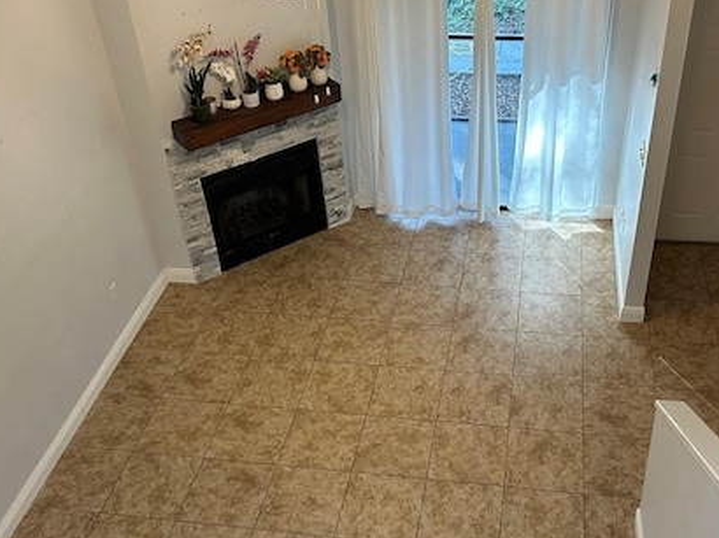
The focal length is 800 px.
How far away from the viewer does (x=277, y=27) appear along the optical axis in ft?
18.1

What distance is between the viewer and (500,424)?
15.0 ft

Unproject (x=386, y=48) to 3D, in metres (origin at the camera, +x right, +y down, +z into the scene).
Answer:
(0.20, -1.61, 5.81)

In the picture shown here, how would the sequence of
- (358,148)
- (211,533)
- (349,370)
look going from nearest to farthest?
(211,533)
(349,370)
(358,148)

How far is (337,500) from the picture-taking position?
425 cm

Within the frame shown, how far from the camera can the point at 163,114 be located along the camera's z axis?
5241mm

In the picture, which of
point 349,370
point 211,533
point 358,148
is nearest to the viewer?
point 211,533

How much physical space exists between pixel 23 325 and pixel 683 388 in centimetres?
375

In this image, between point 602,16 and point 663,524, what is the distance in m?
3.54

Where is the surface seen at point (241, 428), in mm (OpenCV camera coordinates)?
(-689, 940, 4748)

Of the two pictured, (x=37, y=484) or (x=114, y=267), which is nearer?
(x=37, y=484)

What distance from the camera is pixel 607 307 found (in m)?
5.37

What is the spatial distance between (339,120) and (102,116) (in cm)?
183

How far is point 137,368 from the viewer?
524 cm

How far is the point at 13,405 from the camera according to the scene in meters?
4.31

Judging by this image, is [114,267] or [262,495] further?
[114,267]

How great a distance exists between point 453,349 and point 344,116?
7.23 feet

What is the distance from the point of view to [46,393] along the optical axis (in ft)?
15.1

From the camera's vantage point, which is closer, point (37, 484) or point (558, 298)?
point (37, 484)

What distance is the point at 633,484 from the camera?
4128 millimetres

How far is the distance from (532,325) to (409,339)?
0.84m

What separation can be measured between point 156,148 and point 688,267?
3.83m

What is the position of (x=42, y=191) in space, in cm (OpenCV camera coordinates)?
(-171, -42, 448)
